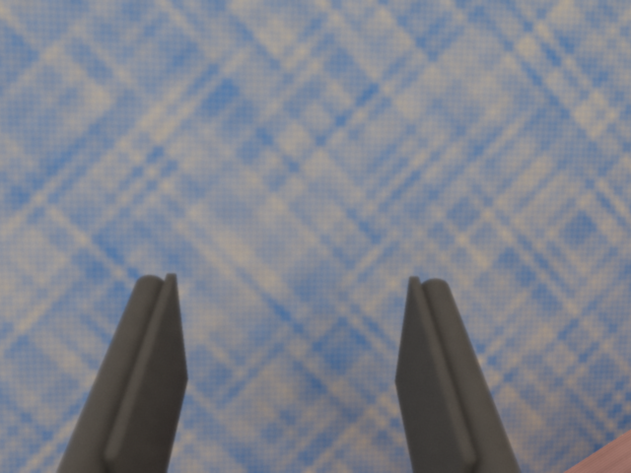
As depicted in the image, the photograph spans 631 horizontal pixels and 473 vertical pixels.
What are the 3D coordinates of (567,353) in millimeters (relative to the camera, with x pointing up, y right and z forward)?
(-25, 54, 123)

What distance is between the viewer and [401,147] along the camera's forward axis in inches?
4.45

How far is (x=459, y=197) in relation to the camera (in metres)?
0.12

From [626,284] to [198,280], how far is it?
0.09 meters

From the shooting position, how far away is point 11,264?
0.10 metres

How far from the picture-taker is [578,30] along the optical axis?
0.12 meters

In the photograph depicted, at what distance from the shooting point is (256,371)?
0.374ft

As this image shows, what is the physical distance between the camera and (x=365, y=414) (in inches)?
4.66

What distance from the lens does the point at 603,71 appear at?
0.12 m

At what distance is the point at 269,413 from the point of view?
0.379ft

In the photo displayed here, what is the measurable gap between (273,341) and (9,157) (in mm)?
60

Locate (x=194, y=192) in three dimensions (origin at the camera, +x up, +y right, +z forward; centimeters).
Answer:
(0.8, -2.3, 10.8)

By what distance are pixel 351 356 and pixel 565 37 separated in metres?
0.08

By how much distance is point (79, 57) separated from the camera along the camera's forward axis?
0.10 meters

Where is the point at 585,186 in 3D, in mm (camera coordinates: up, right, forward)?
(10, 56, 120)

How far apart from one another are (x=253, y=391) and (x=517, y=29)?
0.09 m
